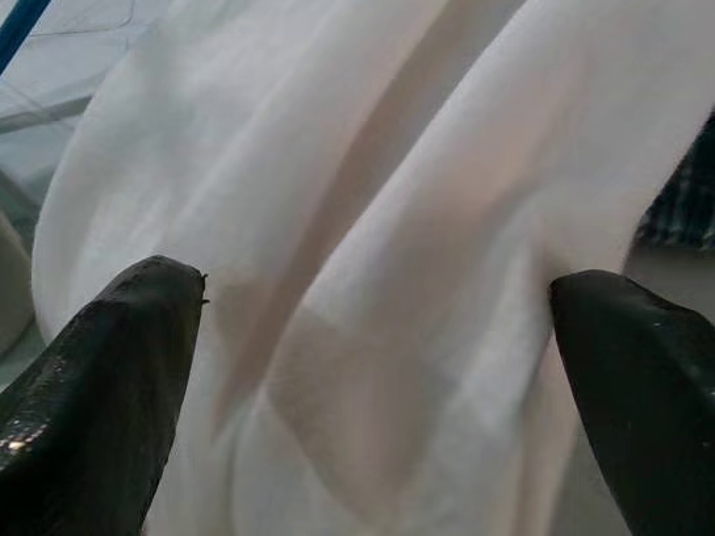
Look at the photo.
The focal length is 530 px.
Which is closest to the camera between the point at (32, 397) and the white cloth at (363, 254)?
The point at (32, 397).
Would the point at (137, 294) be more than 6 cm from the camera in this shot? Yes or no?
Yes.
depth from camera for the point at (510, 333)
~9.9 cm.
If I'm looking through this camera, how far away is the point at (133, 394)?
~6.9 cm.
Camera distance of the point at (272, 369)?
~10.3 cm.
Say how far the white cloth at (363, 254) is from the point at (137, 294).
~4.0 cm.
